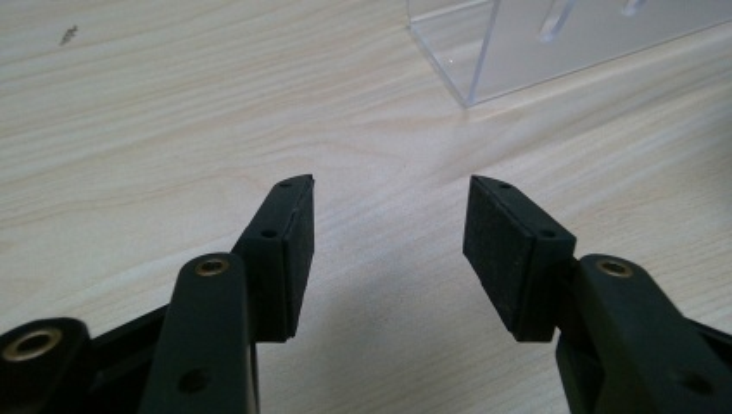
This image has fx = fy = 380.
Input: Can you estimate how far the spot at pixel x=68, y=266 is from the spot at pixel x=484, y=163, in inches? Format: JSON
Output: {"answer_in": 6.7}
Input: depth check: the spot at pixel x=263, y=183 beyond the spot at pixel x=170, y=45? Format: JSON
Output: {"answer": false}
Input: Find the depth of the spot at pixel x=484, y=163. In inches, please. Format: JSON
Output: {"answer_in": 6.2}
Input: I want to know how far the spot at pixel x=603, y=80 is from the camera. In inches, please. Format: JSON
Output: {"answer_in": 6.9}
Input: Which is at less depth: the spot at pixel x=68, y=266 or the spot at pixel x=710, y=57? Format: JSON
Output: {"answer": "spot at pixel x=68, y=266"}
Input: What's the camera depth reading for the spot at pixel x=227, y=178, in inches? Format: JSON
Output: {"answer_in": 6.2}
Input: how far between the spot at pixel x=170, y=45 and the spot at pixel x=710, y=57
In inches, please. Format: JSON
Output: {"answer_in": 10.7}
